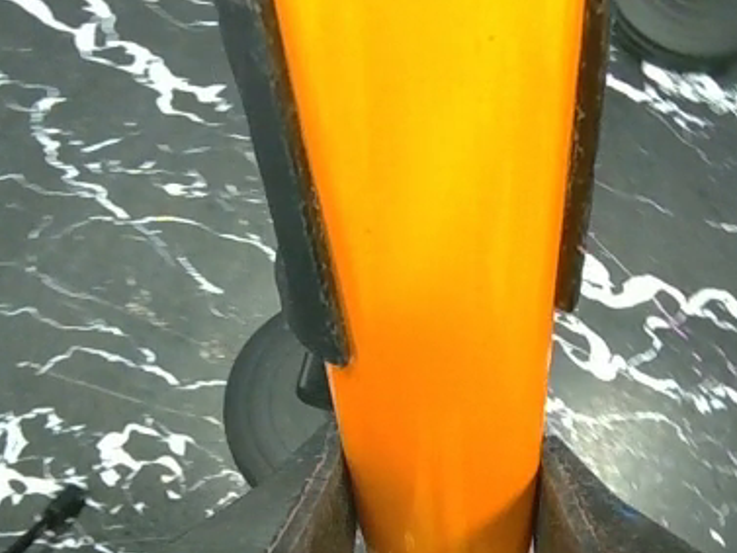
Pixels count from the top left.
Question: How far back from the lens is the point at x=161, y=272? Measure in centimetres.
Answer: 40.2 cm.

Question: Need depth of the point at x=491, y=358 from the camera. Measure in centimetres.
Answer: 9.4 cm.

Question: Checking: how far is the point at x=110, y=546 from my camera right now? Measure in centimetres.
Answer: 36.2 cm.

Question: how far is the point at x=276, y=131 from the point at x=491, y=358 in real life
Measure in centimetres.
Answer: 3.7 cm.

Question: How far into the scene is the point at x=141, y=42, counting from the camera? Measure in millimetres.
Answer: 441 mm.

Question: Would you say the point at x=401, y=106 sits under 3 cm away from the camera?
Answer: No.

